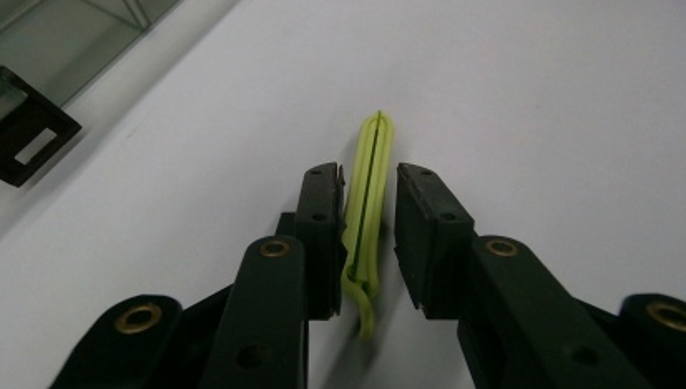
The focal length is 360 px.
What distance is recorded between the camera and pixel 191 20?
143 mm

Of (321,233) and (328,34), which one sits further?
(328,34)

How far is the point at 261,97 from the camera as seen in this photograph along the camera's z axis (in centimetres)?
12.8

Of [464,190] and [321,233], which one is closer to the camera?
[321,233]

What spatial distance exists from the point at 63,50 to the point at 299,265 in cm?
11.7

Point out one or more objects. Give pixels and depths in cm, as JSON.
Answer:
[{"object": "box", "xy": [42, 45], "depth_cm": 11.1}]

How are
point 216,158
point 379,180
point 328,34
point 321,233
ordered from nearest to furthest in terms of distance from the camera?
point 321,233, point 379,180, point 216,158, point 328,34

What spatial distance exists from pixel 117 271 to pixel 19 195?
0.143ft

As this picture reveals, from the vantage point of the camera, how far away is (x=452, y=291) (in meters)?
0.073

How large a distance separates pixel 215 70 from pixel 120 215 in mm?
61

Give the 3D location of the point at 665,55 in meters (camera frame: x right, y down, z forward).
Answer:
(0.125, -0.054, 0.139)

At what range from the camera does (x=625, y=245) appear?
109mm

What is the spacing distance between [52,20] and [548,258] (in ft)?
0.555

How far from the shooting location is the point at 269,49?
0.137 meters

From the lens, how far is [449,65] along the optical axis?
0.445ft

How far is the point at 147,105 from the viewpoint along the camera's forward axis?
12.6 centimetres

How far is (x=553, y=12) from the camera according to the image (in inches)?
5.83

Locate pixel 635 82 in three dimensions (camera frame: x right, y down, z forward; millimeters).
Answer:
(110, -42, 134)
